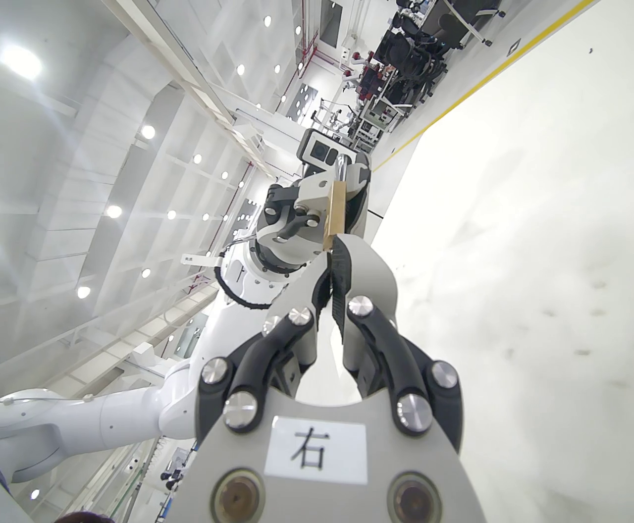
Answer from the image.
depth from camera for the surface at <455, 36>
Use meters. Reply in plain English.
About 2.60 metres from the camera.

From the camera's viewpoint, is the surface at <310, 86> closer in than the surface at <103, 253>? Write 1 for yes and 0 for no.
0

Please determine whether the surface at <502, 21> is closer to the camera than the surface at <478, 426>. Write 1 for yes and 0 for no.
0

